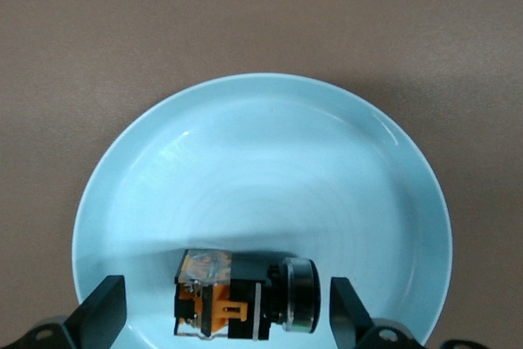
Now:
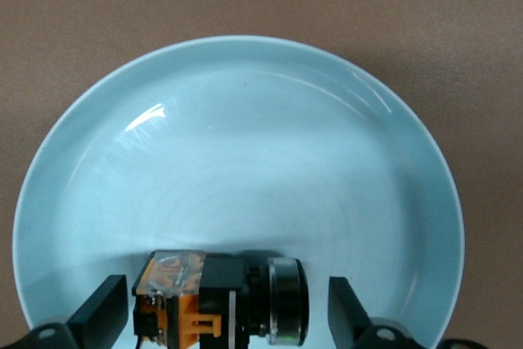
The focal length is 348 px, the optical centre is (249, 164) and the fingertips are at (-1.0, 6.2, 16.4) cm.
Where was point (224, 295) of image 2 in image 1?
[251, 285]
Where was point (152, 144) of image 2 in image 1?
[191, 158]
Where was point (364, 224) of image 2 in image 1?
[367, 229]
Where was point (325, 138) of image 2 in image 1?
[335, 155]
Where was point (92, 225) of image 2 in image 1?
[135, 224]
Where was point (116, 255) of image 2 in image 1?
[154, 251]
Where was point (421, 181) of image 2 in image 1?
[415, 194]
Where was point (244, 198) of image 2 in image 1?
[265, 205]
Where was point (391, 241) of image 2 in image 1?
[389, 244]
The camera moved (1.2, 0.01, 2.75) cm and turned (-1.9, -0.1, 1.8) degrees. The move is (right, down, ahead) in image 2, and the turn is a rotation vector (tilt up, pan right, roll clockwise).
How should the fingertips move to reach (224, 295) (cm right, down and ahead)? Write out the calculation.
In image 1: (251, 285)
Lens distortion: small
Without the rotation = (251, 285) rotated by (1.9, 0.1, -1.8) degrees = (255, 272)
Parallax in x = 255 − 224 = 31 px
Pixels from centre = 255 − 249 = 6 px
Depth = (focal length × move right − pixels from centre × move ahead) ÷ parallax = (348 × 1.2 − 6 × 2.75) ÷ 31 = (417.6 − 16.5) ÷ 31 = 401.1 ÷ 31 = 12.9 cm
Right of the camera = (x − centre x) × depth ÷ focal length = (224 − 249) × 12.9 ÷ 348 = -0.9 cm
Down from the camera = (y − centre y) × depth ÷ focal length = (295 − 164) × 12.9 ÷ 348 = 4.9 cm
From the fingertips = (right, down, depth) − fingertips = (-0.9, 4.9, 12.9) − (-1.0, 6.2, 16.4) = (0.1, -1.3, -3.5) cm
Between the fingers? maybe
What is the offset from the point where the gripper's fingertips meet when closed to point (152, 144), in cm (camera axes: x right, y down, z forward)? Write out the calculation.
In image 1: (191, 158)
Lens distortion: small
Without the rotation = (191, 158) rotated by (1.9, 0.1, -1.8) degrees = (191, 148)
Parallax in x = 191 − 152 = 39 px
Pixels from centre = 191 − 249 = -58 px
Depth = (focal length × move right − pixels from centre × move ahead) ÷ parallax = (348 × 1.2 − (-58) × 2.75) ÷ 39 = (417.6 − (-159.5)) ÷ 39 = 577.1 ÷ 39 = 14.8 cm
Right of the camera = (x − centre x) × depth ÷ focal length = (152 − 249) × 14.8 ÷ 348 = -4.1 cm
Down from the camera = (y − centre y) × depth ÷ focal length = (144 − 164) × 14.8 ÷ 348 = -0.9 cm
From the fingertips = (right, down, depth) − fingertips = (-4.1, -0.9, 14.8) − (-1.0, 6.2, 16.4) = (-3.1, -7.1, -1.6) cm
Between the fingers? no
